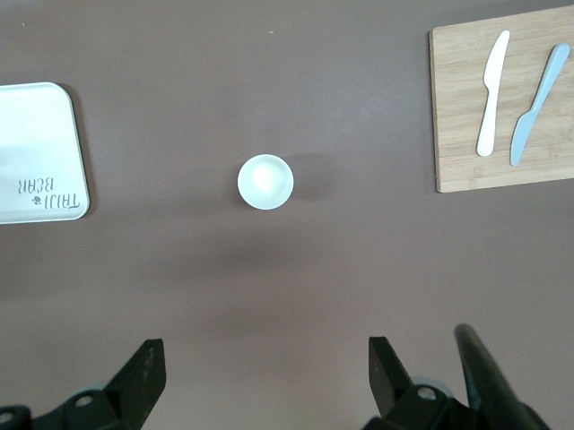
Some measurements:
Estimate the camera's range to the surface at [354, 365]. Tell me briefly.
61.3 cm.
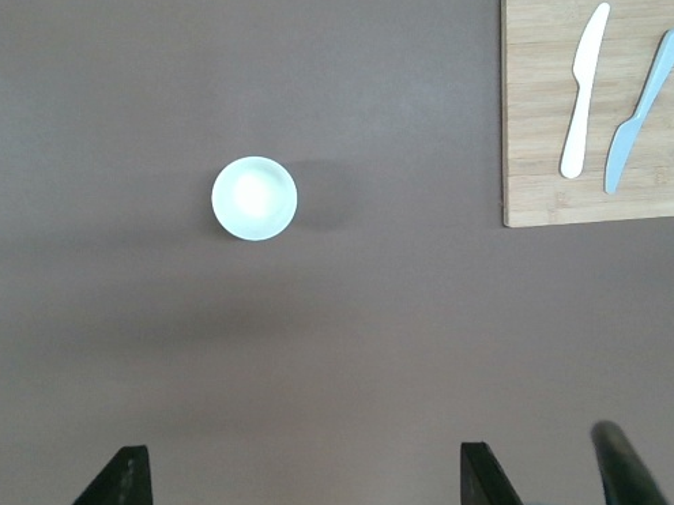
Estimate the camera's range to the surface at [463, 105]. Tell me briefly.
55.0 cm.
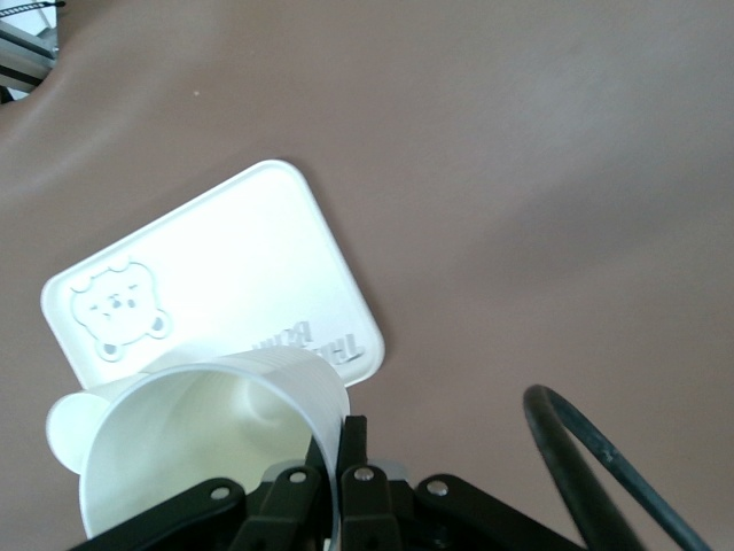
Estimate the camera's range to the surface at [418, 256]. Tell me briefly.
40.2 cm.
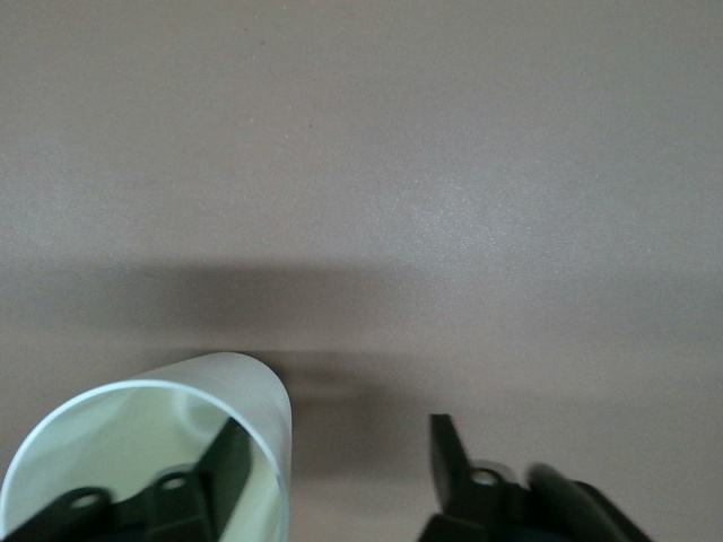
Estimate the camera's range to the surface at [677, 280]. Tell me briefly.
19.7 cm.
